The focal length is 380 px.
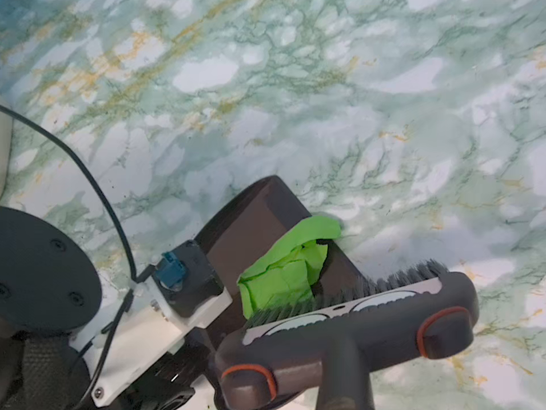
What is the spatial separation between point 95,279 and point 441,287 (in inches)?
5.98

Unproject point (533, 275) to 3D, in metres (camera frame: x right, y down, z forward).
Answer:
(0.179, 0.045, 0.236)

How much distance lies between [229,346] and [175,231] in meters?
0.257

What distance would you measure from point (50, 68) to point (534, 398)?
0.667 metres

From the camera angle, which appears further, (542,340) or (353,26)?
(353,26)

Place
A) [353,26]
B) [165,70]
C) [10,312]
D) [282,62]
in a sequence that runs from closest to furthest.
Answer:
1. [10,312]
2. [353,26]
3. [282,62]
4. [165,70]

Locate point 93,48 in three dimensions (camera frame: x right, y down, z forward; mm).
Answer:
(-226, -188, 565)

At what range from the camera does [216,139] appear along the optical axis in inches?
16.32

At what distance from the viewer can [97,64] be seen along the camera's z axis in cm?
55.1

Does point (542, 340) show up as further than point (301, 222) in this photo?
No

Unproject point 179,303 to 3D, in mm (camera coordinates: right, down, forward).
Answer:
(-51, 54, 230)

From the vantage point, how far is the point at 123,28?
0.548 m

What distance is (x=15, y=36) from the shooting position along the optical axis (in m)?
0.668

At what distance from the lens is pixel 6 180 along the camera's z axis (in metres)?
0.566

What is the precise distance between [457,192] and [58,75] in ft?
1.781

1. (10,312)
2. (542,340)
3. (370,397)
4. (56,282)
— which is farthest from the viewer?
(542,340)

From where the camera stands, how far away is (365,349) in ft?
0.471

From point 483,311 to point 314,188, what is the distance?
16.7 cm

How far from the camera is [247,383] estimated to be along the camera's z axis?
0.487ft

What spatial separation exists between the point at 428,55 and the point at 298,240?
0.189 meters

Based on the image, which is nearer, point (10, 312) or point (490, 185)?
point (10, 312)

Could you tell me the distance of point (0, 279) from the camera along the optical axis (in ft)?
0.504

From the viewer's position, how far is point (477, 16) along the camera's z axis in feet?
1.031
